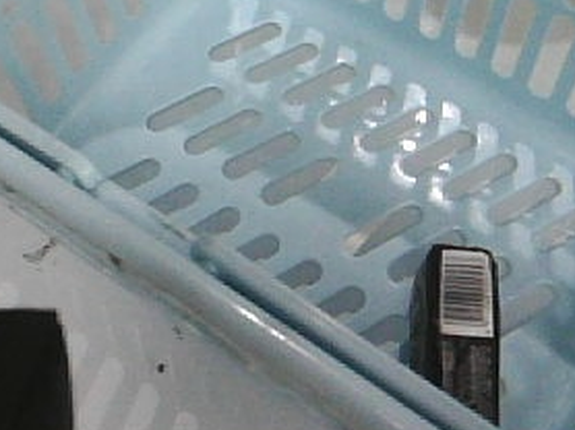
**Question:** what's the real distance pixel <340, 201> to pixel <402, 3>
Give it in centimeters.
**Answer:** 9.4 centimeters

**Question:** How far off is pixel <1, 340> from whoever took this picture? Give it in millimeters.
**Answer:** 105 millimeters

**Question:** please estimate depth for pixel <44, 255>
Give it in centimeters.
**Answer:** 44.6 centimeters

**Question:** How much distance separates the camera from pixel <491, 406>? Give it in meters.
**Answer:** 0.357 meters

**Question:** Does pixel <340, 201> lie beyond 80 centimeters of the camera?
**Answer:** no

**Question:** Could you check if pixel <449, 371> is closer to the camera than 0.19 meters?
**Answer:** no

